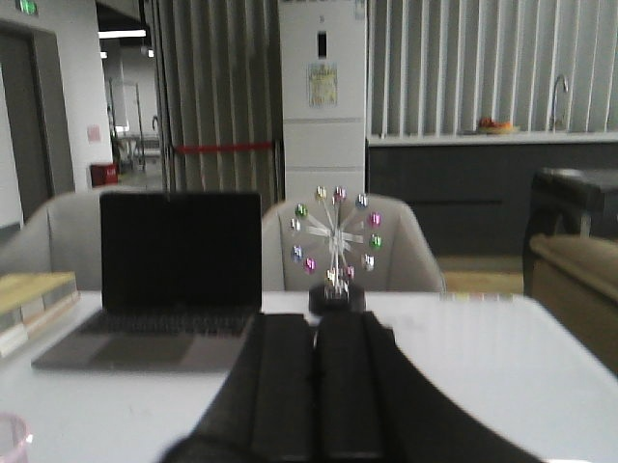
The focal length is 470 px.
Question: What distance is the spot at pixel (288, 211) from the camera at?
Answer: Approximately 1107 mm

Question: From this vantage point, how far off is the spot at pixel (527, 319)?
Answer: Approximately 804 mm

Question: Could you estimate how far the spot at pixel (321, 41) is from the camera?
Answer: Approximately 3066 mm

Question: Say how far the spot at pixel (321, 41) is from the spot at pixel (270, 278).
Answer: Approximately 2400 mm

Question: Report the depth value at the spot at pixel (29, 338).
Answer: Approximately 760 mm

Question: What depth would a depth sensor at the camera report for the spot at pixel (268, 303)?
Answer: Approximately 901 mm

